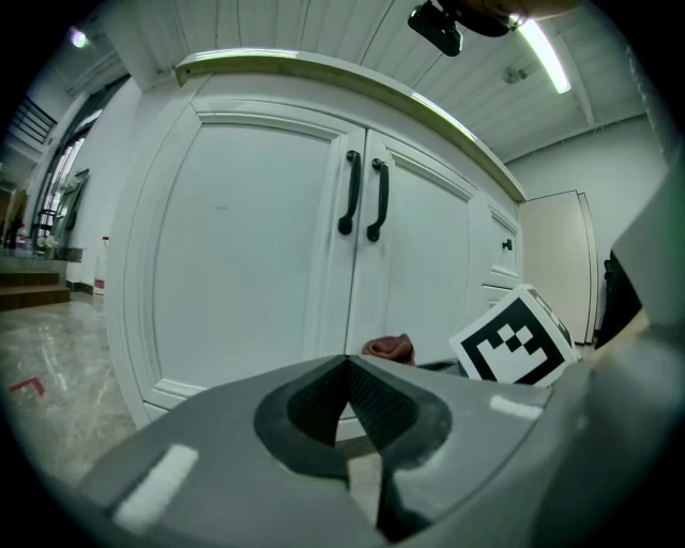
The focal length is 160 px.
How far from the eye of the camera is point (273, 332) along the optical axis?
0.17 metres

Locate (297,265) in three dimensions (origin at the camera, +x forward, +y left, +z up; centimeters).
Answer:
(17.5, 5.2, 1.1)

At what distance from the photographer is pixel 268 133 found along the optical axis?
0.16 metres

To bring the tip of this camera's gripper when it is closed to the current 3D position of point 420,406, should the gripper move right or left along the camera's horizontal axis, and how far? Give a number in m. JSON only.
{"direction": "right", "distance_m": 0.022}

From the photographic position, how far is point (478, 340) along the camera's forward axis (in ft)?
0.30

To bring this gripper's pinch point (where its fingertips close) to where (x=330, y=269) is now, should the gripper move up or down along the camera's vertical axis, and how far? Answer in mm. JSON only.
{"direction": "up", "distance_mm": 61}

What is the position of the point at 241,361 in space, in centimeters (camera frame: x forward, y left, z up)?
(15.2, 11.5, -9.7)

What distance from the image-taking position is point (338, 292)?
187 mm

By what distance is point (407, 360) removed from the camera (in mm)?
181

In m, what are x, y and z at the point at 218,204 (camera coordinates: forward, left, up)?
(0.147, 0.140, 0.080)

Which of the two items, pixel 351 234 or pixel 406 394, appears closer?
pixel 406 394

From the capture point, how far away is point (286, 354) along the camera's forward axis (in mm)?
169

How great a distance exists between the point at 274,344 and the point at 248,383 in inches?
4.32

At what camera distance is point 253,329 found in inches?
6.23

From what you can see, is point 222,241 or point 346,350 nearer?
point 222,241

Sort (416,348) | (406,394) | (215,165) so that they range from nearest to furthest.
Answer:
(406,394) < (215,165) < (416,348)

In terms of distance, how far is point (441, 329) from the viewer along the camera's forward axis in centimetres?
24.2

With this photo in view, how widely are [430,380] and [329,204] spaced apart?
19.2 cm

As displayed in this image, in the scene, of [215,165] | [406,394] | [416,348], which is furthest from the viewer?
[416,348]

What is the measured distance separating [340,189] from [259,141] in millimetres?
127

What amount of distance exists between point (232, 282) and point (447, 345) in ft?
1.13

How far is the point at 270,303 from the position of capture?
0.542ft

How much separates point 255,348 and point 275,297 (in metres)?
0.06

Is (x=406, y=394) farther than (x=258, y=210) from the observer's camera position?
No

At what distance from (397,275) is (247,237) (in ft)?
0.63

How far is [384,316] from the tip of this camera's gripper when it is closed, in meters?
0.11

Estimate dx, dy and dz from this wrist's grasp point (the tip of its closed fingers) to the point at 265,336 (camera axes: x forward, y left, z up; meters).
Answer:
(0.052, 0.094, -0.015)
